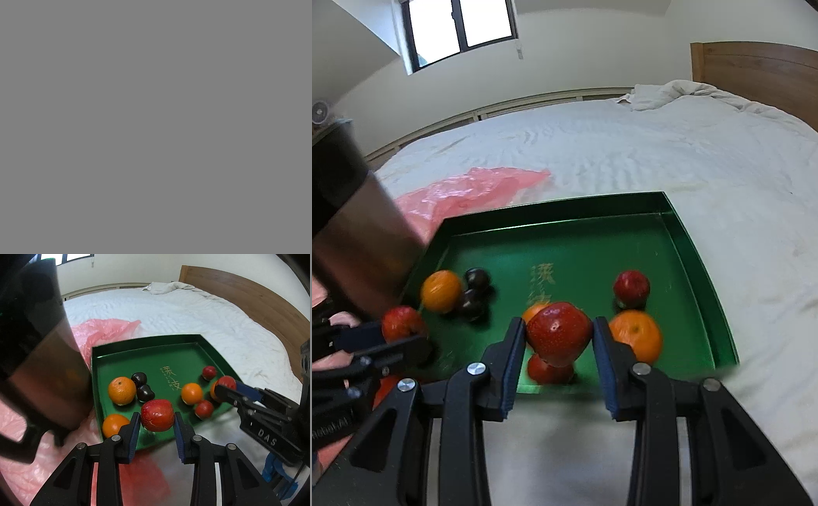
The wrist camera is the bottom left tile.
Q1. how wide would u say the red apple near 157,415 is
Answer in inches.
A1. Approximately 1.2 in.

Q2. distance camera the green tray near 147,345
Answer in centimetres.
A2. 27.8 cm.

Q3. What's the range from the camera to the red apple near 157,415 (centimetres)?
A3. Close to 10.3 cm.

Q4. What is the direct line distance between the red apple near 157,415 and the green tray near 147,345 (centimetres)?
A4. Around 21.5 cm, point to point.

